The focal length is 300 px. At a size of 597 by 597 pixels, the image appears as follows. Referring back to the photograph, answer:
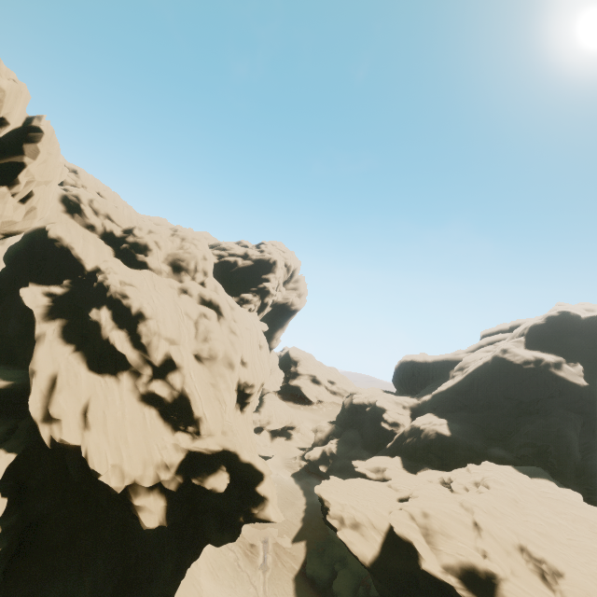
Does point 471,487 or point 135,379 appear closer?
point 135,379

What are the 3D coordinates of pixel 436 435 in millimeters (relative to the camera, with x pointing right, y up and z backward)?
(23767, -23606, -51562)

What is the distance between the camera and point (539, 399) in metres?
51.4

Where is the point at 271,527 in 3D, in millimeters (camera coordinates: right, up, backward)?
(-4300, -37041, -48281)

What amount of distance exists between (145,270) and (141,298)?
23.3 ft

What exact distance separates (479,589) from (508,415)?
37.0m

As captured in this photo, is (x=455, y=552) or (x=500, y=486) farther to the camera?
(x=500, y=486)

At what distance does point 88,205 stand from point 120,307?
17637 millimetres

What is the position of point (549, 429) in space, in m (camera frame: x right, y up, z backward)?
(39.92, -20.81, -47.41)

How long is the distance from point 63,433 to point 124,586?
11856 millimetres

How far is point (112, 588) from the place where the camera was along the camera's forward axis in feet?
67.3

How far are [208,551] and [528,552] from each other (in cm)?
3839

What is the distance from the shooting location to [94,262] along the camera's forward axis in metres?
33.8

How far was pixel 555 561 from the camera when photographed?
83.7 feet

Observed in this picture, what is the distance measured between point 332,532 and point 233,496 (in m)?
34.1

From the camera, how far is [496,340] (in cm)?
7488

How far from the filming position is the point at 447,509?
29906 mm

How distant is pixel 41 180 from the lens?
63.8 feet

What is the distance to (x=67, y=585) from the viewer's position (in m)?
19.0

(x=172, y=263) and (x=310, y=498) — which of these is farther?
(x=310, y=498)

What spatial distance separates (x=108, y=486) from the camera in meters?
20.8

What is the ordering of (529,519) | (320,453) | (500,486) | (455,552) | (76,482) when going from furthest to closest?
(320,453)
(500,486)
(529,519)
(455,552)
(76,482)

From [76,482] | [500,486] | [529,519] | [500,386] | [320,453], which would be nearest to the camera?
[76,482]
